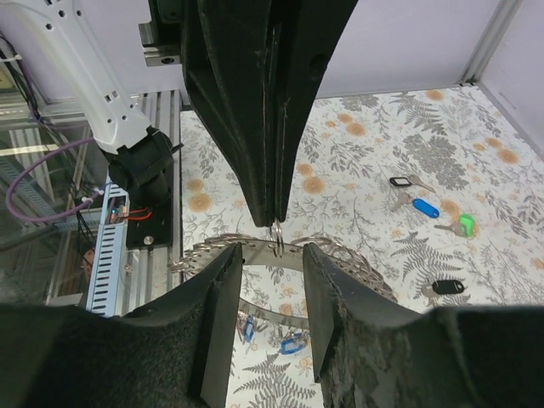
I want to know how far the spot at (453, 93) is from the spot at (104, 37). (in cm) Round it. That's roughly 76 centimeters.
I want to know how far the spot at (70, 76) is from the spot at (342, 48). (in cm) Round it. That's roughly 57 centimeters.
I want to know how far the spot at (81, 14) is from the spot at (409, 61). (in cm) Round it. That's roughly 71 centimeters.
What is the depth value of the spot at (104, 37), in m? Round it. 0.63 meters, roughly.
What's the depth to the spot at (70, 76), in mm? 366 millimeters.
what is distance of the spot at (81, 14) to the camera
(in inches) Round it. Around 14 inches.
